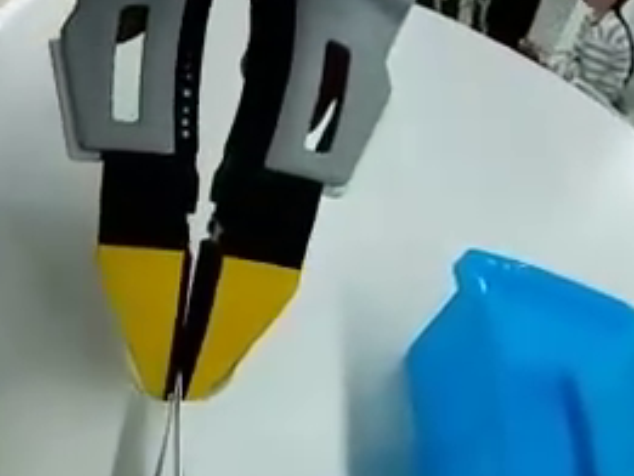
<question>What's the camera depth reading for the point at [589, 207]? (in centimeters) Round it. Don't use digits.</question>
<answer>Forty centimetres</answer>
<question>Let me know the depth of the point at [134, 292]. (in centimeters) Round it. Don't use digits.</question>
<answer>Twelve centimetres</answer>
<question>Let me know the depth of the point at [552, 193]. (in centimeters) Round it. Don't use digits.</question>
<answer>Thirty-eight centimetres</answer>
